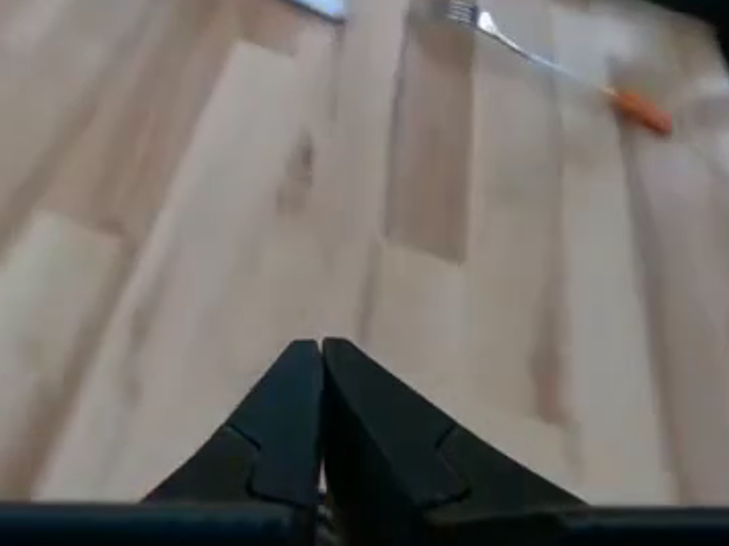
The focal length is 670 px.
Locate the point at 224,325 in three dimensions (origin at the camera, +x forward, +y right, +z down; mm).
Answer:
(245, -53, 20)

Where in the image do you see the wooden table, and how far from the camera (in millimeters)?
(15,208), 240 millimeters

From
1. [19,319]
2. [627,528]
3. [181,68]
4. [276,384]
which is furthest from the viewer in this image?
[181,68]

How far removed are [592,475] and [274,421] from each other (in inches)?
8.67

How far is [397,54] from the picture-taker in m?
0.378

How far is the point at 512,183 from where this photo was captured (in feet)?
1.137

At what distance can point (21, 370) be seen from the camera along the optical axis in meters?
0.208

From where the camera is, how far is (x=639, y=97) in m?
0.434

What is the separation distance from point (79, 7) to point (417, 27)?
0.195 m

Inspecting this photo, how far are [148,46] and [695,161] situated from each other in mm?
315

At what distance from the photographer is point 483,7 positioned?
436 millimetres

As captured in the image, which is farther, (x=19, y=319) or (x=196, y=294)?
(x=196, y=294)

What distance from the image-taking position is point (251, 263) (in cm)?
26.4

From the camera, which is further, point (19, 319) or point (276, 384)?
point (19, 319)

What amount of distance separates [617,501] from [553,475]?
2.6 cm

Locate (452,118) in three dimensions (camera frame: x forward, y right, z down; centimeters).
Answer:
(36.2, 4.5, -8.3)

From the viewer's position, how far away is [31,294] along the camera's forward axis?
0.224 meters

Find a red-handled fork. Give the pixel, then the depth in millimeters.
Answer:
(553,64), 424 millimeters

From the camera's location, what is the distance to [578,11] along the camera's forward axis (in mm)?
473
